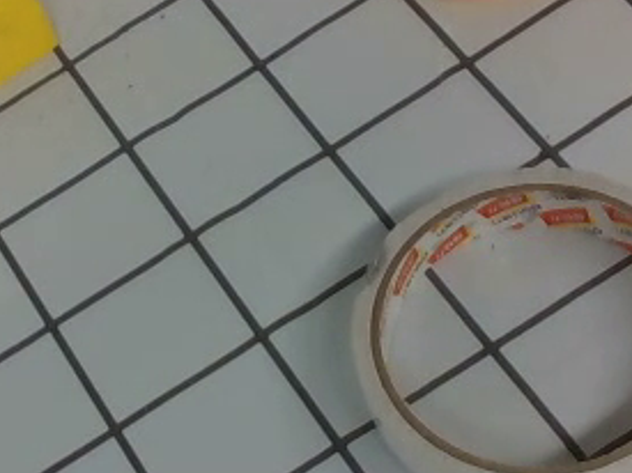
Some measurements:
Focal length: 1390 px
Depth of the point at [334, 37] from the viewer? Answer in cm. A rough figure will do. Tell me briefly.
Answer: The distance between the lens and the point at [334, 37] is 43 cm.
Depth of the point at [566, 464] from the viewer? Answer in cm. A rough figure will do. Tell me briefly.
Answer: The distance between the lens and the point at [566, 464] is 35 cm.
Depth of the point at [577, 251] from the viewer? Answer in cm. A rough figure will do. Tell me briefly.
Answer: The distance between the lens and the point at [577, 251] is 38 cm.
